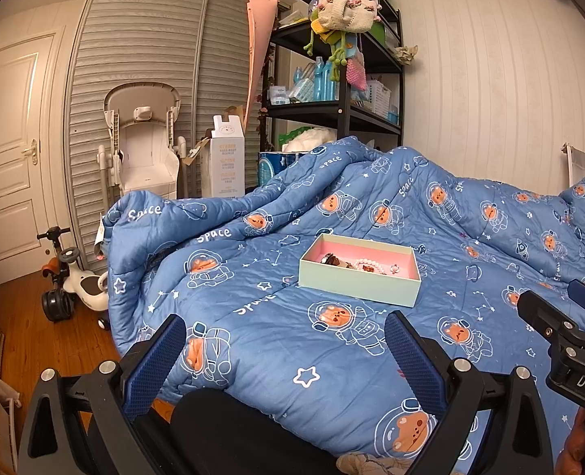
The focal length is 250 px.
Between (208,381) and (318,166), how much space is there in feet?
2.080

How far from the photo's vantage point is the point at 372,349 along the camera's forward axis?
26.5 centimetres

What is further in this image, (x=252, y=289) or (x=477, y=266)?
(x=477, y=266)

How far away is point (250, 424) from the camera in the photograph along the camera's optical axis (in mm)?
209

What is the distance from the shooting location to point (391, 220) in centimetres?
62.7

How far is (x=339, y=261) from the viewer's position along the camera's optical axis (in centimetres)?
46.6

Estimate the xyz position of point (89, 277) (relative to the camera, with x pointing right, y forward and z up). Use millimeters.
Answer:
(-1146, 1046, -218)

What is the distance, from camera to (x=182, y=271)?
0.393 m

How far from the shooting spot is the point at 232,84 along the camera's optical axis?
159.5 centimetres

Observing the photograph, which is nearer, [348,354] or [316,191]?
[348,354]

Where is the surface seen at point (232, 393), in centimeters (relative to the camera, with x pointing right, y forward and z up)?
(-7.1, 25.0, -18.7)

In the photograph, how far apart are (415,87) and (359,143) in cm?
92.3

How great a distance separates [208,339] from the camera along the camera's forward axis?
0.282m

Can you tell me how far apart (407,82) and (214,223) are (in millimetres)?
1570

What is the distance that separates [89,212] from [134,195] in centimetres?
112.1

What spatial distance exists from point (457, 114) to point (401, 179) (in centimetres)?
105.6

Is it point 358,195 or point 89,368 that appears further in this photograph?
point 89,368

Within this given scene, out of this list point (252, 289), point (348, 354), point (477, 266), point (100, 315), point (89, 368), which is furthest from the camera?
point (100, 315)

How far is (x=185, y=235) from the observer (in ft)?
1.496

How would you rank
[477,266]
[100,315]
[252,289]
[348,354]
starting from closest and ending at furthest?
[348,354] → [252,289] → [477,266] → [100,315]

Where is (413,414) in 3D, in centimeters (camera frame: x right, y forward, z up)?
(11.9, 17.5, -17.0)

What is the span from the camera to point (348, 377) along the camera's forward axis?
225mm

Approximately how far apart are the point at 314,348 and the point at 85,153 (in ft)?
4.959
